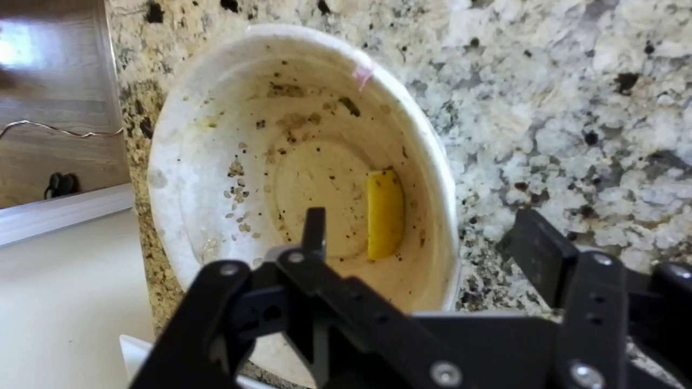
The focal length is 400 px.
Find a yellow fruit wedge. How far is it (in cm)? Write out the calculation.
Pixel: (385, 190)
Edge pixels: (386, 169), (386, 256)
Size in pixels = 256 − 169 = 87 px
Actual size ≈ 5.3 cm
Depth = focal length × actual size ÷ size in pixels = 400 × 5.3 ÷ 87 = 24.4 cm
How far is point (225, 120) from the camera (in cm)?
23.2
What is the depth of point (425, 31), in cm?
22.1
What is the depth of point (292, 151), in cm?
26.0
